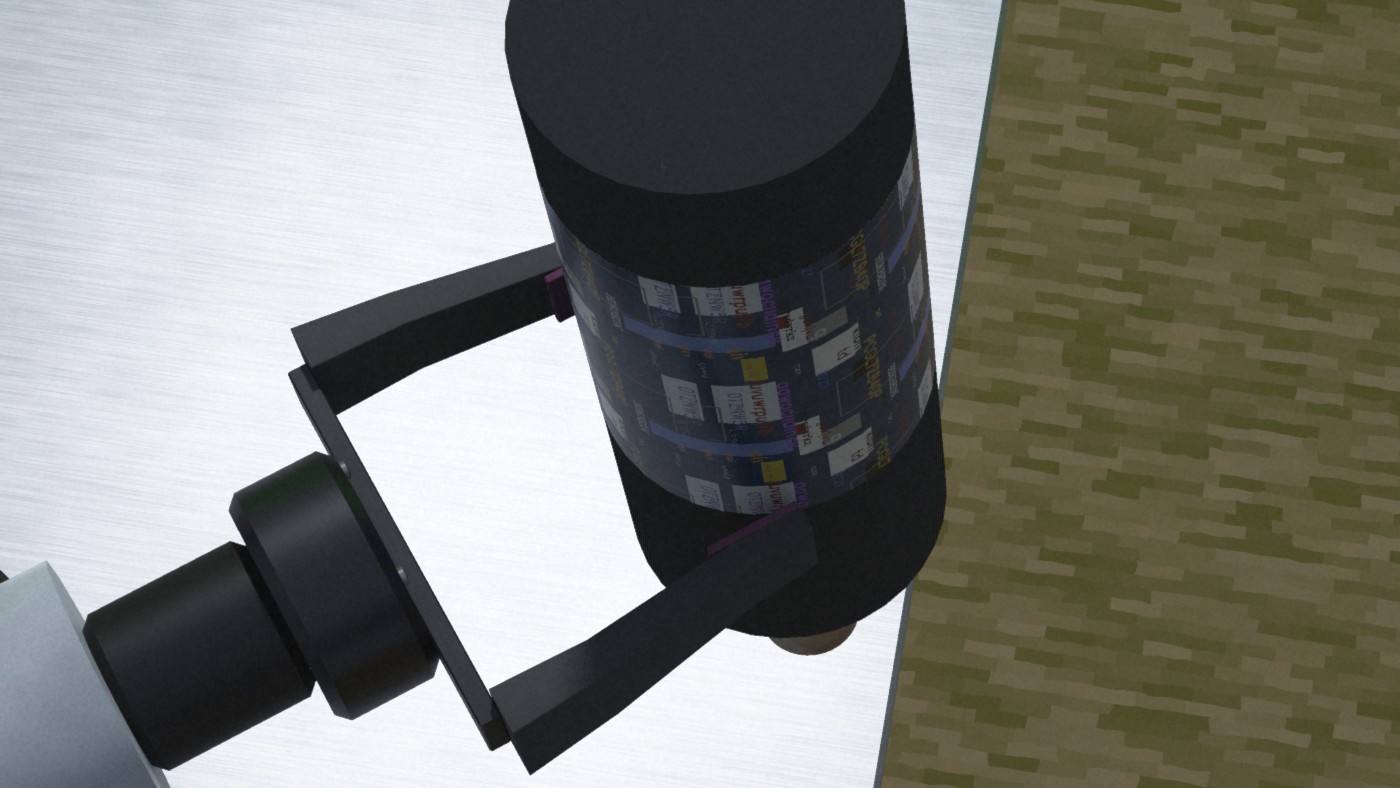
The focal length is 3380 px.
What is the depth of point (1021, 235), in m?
2.292
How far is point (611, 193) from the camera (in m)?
0.726
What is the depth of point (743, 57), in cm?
73.1
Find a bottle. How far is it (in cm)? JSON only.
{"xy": [748, 278], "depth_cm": 74.8}
